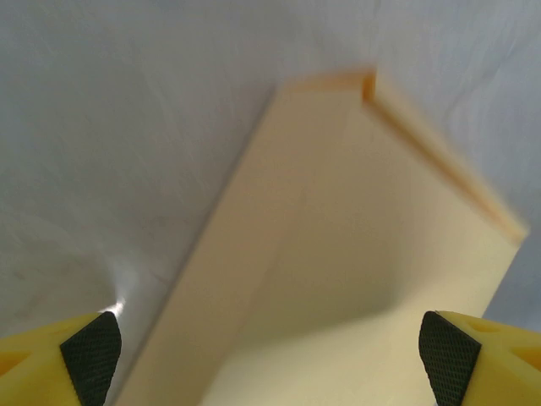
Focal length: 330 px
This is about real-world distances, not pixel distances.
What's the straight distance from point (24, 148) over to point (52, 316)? 4.9 centimetres
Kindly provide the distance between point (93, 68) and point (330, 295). 8.8 centimetres
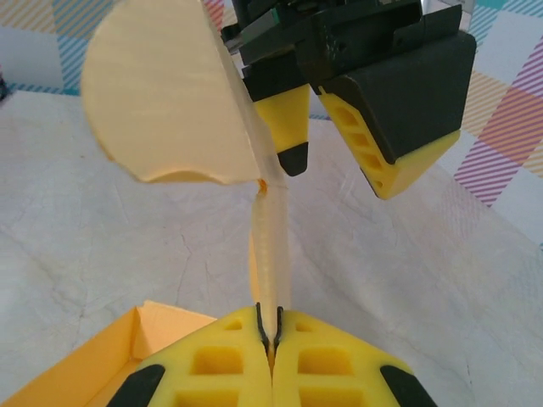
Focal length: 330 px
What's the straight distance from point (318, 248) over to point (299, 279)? 5.4 centimetres
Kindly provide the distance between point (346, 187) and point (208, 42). 43.2 centimetres
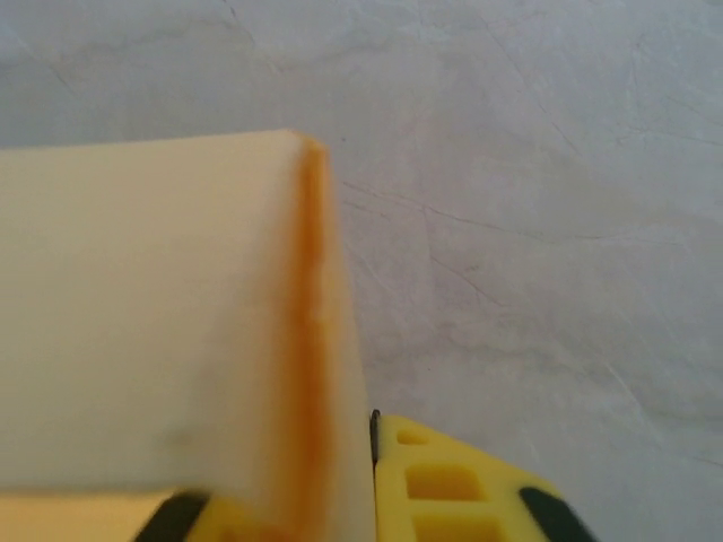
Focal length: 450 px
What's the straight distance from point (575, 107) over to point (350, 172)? 8.3 centimetres
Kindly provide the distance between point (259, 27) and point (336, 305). 11.1 centimetres
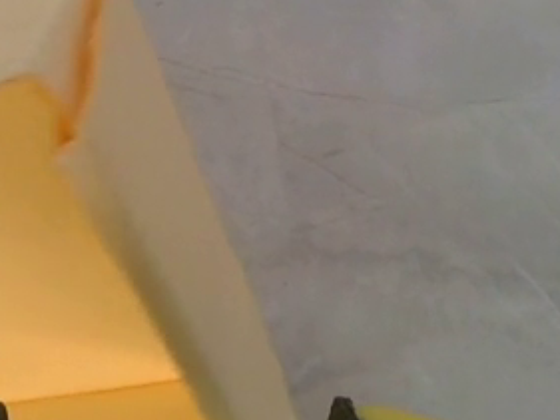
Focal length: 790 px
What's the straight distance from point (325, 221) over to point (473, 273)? 3.7 centimetres
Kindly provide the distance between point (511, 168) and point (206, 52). 8.2 centimetres
